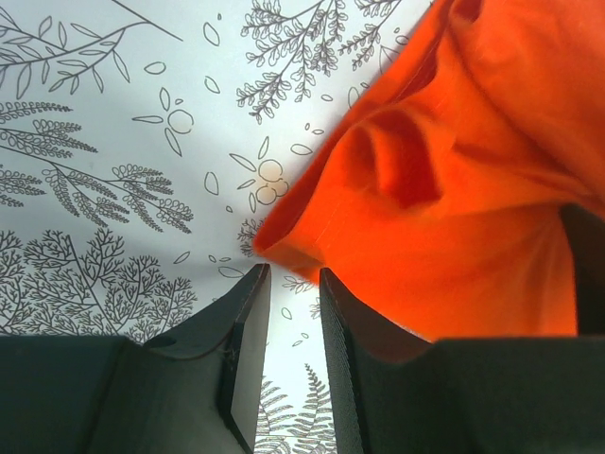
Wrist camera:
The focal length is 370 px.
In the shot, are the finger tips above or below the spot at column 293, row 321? The finger tips appear above the spot at column 293, row 321 in the shot.
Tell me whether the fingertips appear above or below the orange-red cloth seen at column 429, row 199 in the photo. In the photo, the fingertips are below the orange-red cloth seen at column 429, row 199.
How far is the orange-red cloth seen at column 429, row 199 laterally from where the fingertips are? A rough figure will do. 6 cm to the right or so.
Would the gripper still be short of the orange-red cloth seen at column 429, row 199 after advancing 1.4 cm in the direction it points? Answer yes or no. yes
